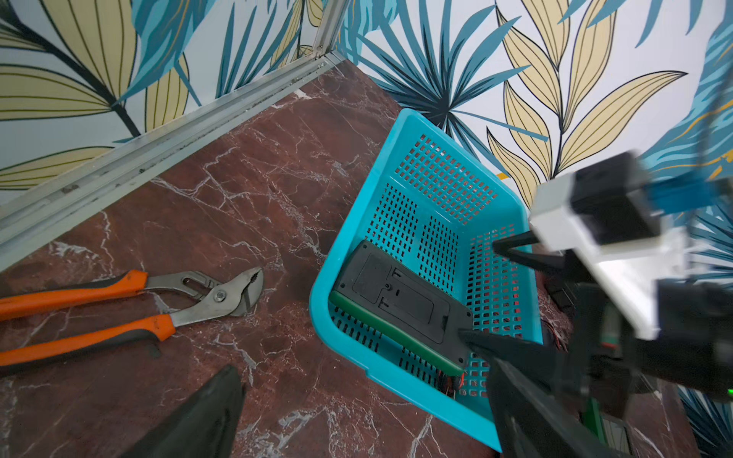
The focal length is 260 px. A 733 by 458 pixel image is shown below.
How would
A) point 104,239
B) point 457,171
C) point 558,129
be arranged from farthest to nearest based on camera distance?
point 558,129 > point 457,171 > point 104,239

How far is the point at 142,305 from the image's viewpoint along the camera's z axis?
0.223 metres

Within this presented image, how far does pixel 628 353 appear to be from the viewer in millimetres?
143

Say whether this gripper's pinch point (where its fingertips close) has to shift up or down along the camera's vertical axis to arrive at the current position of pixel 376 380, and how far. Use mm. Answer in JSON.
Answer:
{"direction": "down", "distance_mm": 54}

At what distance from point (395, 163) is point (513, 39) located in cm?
33.1

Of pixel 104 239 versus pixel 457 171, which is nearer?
pixel 104 239

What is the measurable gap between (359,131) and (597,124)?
483 mm

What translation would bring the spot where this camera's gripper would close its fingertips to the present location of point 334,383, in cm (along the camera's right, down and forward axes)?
(-3.3, 10.3, 17.5)

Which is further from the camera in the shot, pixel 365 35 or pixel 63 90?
pixel 365 35

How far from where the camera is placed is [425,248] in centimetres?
42.4

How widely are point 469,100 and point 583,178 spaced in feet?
1.698

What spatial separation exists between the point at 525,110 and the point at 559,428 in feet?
2.079

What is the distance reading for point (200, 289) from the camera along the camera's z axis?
24.6 cm

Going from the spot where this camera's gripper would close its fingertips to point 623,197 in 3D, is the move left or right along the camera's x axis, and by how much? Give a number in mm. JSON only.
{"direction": "right", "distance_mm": 116}

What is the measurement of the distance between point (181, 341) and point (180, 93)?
0.306 metres

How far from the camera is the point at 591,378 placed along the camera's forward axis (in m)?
0.155

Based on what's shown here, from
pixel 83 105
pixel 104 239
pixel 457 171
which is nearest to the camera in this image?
pixel 104 239

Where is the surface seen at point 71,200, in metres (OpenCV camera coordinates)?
(-0.282, -0.025, 0.244)

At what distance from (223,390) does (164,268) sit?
0.216m

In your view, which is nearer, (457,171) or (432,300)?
(432,300)

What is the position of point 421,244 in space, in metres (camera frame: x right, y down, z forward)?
(0.092, 0.026, 0.424)

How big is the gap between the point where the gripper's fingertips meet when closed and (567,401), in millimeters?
129

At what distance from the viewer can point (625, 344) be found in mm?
145

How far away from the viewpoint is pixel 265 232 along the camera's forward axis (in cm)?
30.7

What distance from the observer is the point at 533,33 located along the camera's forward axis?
18.54 inches

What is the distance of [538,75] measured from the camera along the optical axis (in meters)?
0.505

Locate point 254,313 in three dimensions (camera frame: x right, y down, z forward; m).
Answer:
(-0.114, 0.083, 0.263)
